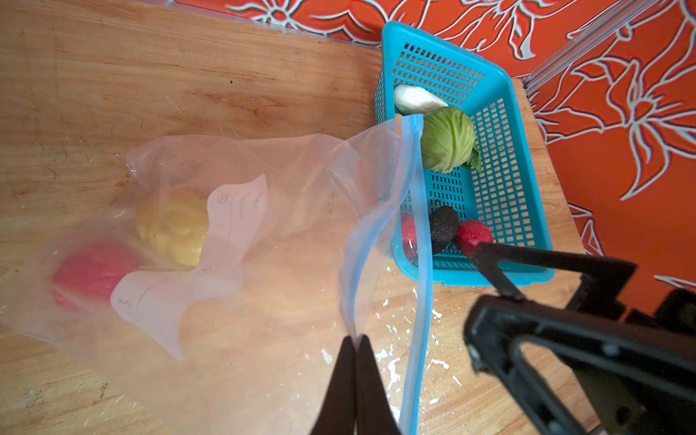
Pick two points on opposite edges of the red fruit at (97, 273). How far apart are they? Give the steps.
True size ≈ 5.2 cm
Edge pixels: (74, 252), (114, 288)
Size in the image = √((114 − 74)² + (288 − 252)²) = 54 px
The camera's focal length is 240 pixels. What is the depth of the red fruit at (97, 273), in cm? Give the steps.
Depth = focal length × true size / size in the image = 240 × 5.2 / 54 = 23.1 cm
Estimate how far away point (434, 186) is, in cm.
44.5
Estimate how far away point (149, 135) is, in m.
0.300
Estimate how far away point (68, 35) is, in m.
0.298
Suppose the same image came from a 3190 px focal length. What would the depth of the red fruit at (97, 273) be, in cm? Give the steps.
Depth = focal length × true size / size in the image = 3190 × 5.2 / 54 = 307.2 cm
